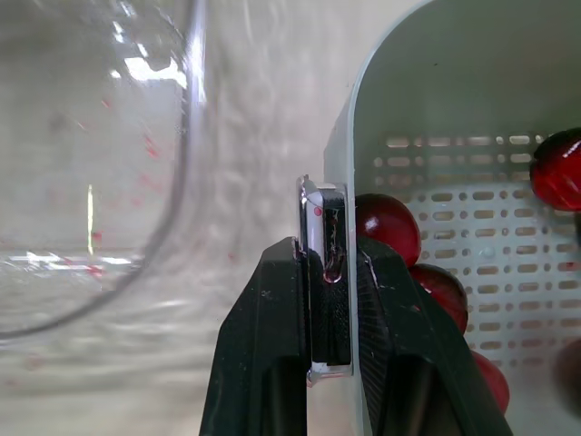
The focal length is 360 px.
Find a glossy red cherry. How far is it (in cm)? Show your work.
Location: (445, 288)
Edges: (423, 264), (467, 315)
Size in pixels = √((467 − 423)² + (315 − 264)²) = 67 px
True size ≈ 2.3 cm
Depth = focal length × true size ÷ size in pixels = 360 × 2.3 ÷ 67 = 12.4 cm
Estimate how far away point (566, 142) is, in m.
0.131
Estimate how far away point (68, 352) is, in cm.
13.4
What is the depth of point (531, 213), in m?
0.143
